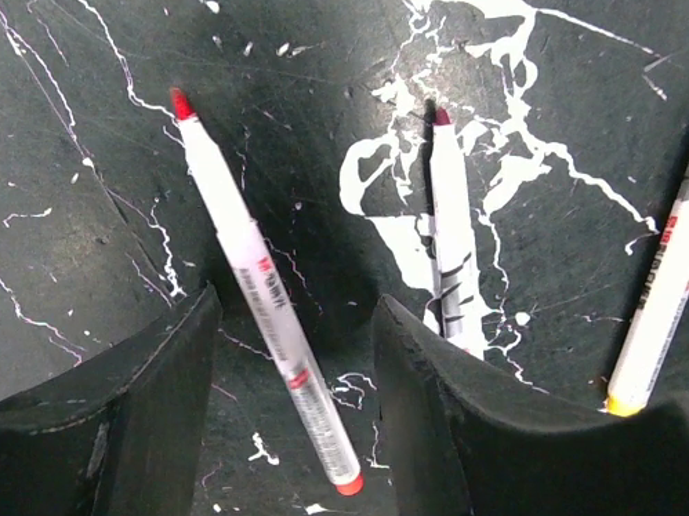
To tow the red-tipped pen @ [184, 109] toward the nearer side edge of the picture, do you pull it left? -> Yes
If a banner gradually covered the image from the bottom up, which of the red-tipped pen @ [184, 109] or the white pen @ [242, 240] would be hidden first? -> The white pen
